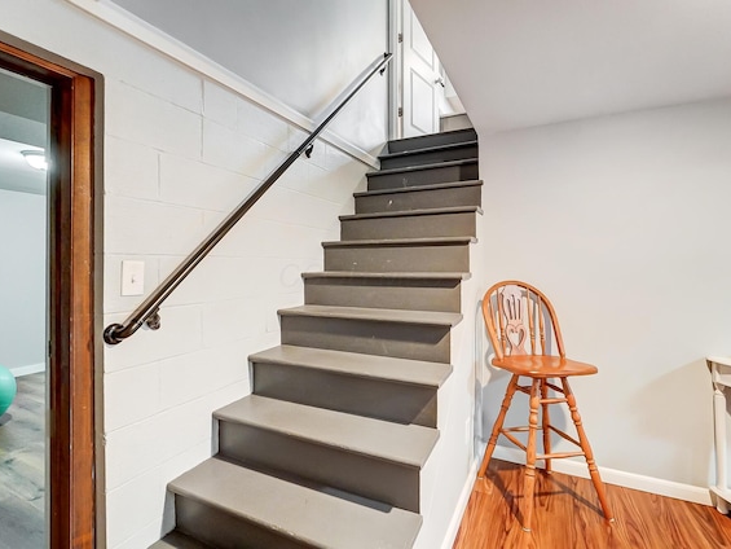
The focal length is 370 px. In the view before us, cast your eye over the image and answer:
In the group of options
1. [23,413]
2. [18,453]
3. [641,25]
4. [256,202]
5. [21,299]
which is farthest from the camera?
[21,299]

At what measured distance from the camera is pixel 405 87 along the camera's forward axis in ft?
11.7

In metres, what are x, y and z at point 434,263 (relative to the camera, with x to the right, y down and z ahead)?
(0.37, -0.06, 2.02)

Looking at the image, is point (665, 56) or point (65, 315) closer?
point (65, 315)

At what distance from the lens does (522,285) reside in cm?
212

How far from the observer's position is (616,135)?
2.02m

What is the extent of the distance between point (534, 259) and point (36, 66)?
2.31 metres

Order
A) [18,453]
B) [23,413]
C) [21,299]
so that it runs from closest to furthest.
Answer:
[18,453] < [23,413] < [21,299]

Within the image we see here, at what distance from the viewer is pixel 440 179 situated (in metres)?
2.60

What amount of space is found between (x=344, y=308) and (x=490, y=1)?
1.45 metres

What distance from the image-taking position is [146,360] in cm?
130

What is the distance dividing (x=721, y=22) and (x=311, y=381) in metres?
2.06

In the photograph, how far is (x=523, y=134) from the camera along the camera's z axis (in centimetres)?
222

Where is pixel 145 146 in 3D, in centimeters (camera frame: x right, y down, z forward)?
(-77, -45, 129)

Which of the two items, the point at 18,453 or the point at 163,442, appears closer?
the point at 163,442

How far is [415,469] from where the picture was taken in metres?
1.21

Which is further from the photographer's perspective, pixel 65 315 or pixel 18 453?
pixel 18 453

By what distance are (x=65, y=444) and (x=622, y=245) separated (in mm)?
2567

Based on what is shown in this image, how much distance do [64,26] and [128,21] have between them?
21 centimetres

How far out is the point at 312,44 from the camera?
2.28 metres

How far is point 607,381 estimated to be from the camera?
2040 mm

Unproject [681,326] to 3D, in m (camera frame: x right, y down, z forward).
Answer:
(1.60, 0.27, 1.90)

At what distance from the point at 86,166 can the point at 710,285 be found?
8.87ft
